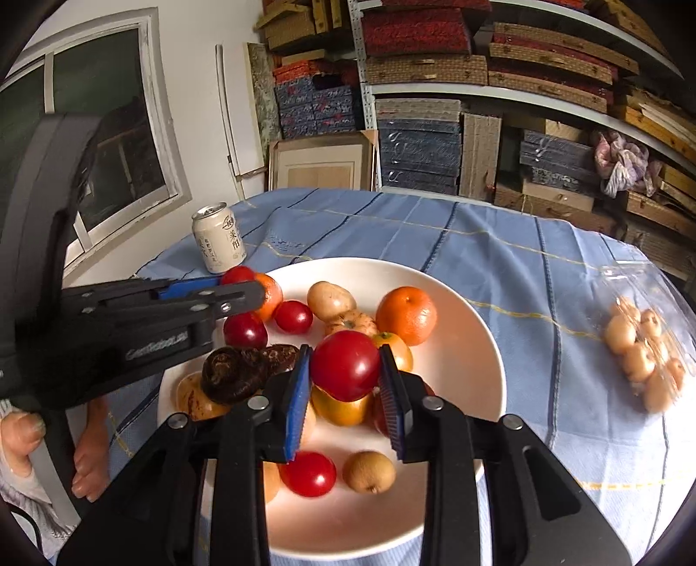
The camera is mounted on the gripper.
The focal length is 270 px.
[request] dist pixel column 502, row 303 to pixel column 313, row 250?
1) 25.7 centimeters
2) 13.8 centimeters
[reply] 1
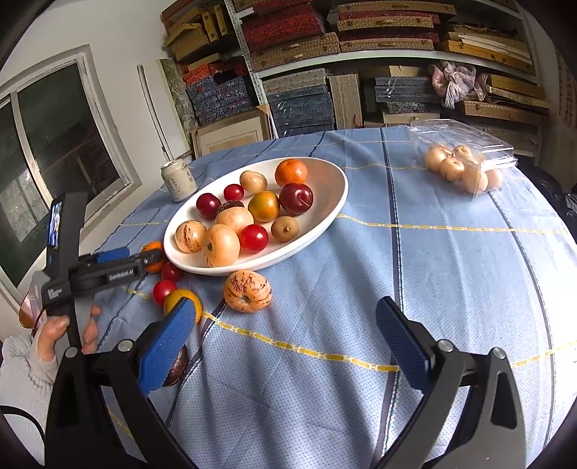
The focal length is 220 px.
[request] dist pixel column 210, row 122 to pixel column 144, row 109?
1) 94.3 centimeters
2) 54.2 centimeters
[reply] 2
